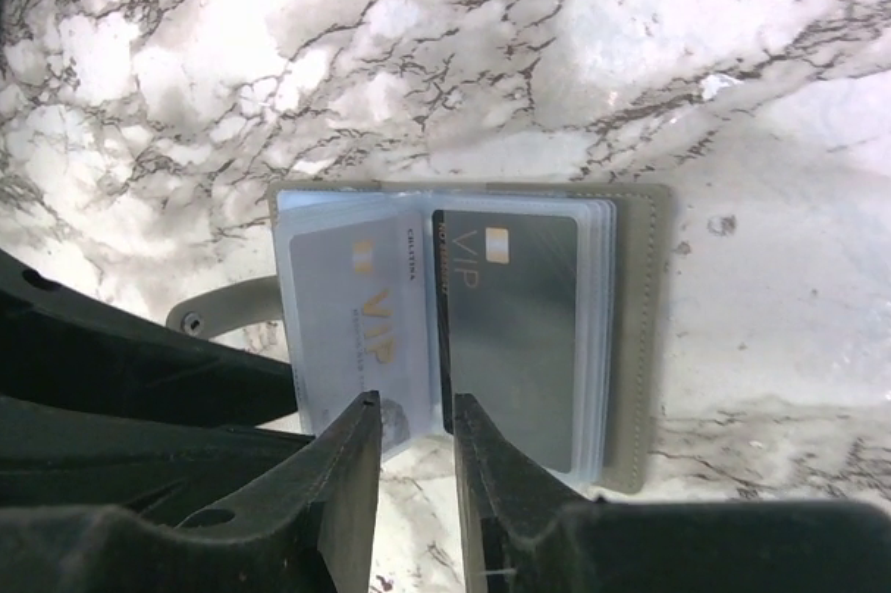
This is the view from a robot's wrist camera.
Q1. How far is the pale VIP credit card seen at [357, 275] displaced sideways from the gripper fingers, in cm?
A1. I'd say 2.0cm to the left.

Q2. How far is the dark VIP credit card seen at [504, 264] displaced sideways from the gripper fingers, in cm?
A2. I'd say 2.7cm to the right.

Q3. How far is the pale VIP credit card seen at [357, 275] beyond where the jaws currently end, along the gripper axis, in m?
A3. That'd be 0.053m.

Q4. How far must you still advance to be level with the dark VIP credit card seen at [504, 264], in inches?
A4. Something like 2.1in.

